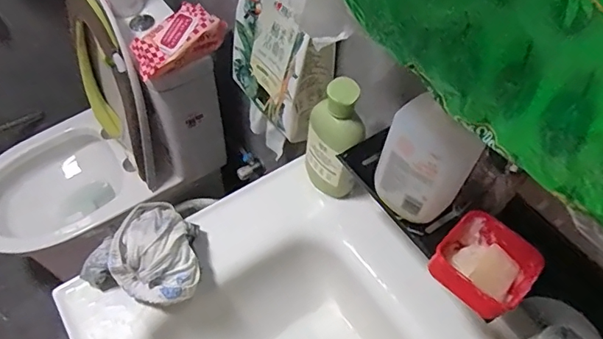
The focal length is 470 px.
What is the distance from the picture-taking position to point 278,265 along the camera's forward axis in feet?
2.361

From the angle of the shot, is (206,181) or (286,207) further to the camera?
(206,181)

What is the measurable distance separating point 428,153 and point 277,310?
389 millimetres

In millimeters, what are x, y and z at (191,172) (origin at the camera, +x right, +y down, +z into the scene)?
(-287, 8, 1196)

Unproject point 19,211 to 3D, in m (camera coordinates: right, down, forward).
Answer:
(-0.863, 0.129, 1.355)

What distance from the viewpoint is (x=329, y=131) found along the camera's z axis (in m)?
0.638

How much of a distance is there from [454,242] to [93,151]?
3.763ft

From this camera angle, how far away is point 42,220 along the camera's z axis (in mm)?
1395

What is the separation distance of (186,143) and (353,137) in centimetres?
59.8

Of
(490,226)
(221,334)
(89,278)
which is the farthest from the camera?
(221,334)

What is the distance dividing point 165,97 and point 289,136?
1.154 feet

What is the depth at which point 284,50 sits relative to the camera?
2.301ft

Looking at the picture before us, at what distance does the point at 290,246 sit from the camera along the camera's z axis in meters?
0.720

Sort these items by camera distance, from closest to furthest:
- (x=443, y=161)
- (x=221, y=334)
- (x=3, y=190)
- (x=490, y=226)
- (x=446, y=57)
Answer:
(x=446, y=57)
(x=443, y=161)
(x=490, y=226)
(x=221, y=334)
(x=3, y=190)

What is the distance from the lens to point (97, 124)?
1.293 meters

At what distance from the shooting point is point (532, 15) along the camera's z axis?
0.213 meters

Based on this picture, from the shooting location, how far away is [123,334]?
0.597 m

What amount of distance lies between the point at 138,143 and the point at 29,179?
50.5cm

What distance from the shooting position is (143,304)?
61.7 cm

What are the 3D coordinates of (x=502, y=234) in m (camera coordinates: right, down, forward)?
(0.208, 0.068, 0.506)

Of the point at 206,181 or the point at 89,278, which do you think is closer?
the point at 89,278

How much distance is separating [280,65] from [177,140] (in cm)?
46.1
